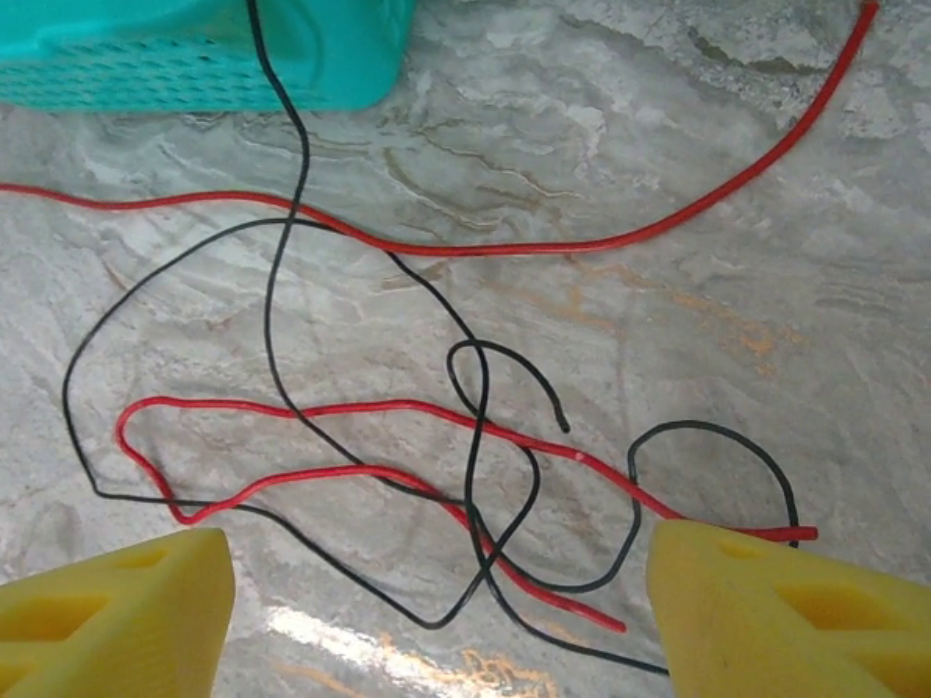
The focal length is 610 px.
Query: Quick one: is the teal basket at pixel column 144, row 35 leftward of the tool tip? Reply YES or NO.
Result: YES
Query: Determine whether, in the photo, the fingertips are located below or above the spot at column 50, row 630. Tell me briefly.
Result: The fingertips appear above the spot at column 50, row 630 in the photo.
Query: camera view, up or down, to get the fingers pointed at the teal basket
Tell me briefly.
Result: Up, in its own frame.
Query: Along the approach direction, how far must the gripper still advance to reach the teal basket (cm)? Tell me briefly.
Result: 6.5 cm along the approach axis.
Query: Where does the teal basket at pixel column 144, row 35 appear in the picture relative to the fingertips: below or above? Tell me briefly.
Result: In the picture, the teal basket at pixel column 144, row 35 is above the fingertips.
